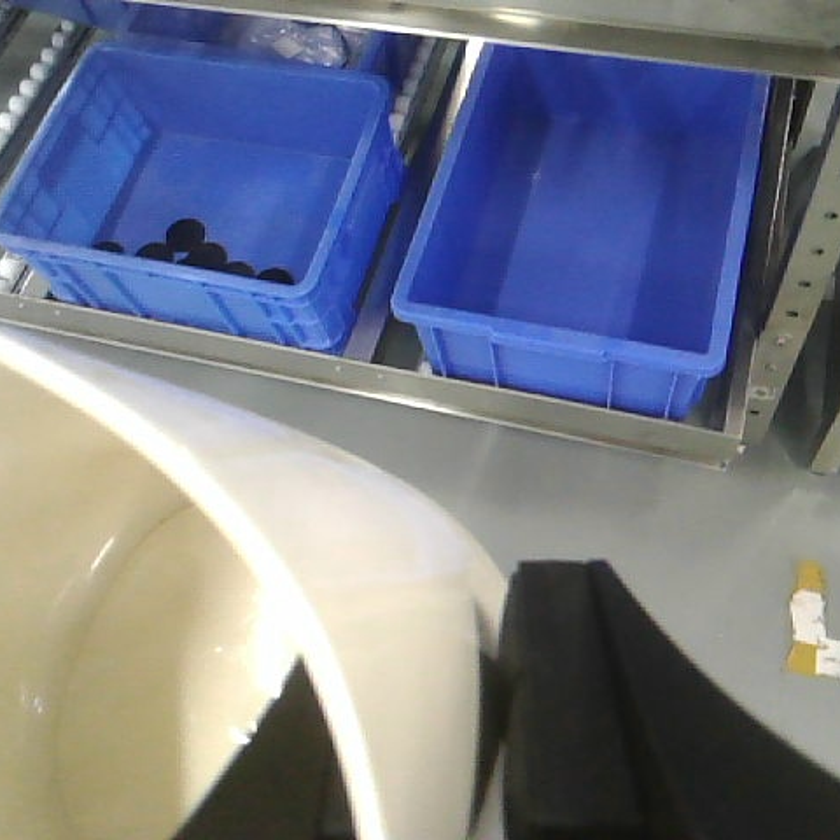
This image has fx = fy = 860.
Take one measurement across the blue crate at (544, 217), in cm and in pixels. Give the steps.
Real size: about 36.3 cm
Opposite edges: (429, 198), (742, 252)
Size in the image = sqrt((742 - 429)^2 + (252 - 198)^2) = 318 px
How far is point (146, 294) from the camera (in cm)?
108.1
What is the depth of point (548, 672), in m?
0.091
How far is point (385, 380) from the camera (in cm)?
112.7
